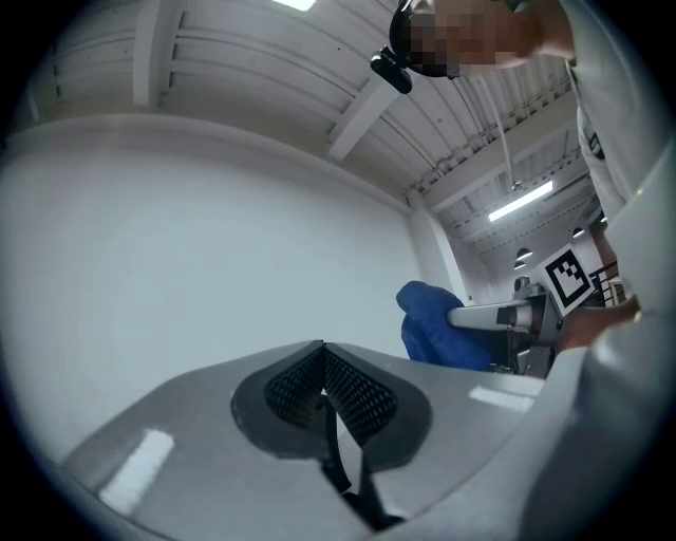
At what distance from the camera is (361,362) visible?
3.04 inches

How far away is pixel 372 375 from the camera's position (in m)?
0.067

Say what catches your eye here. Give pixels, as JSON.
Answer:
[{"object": "cloth", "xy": [429, 325]}]

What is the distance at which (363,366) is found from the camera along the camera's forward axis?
75 mm
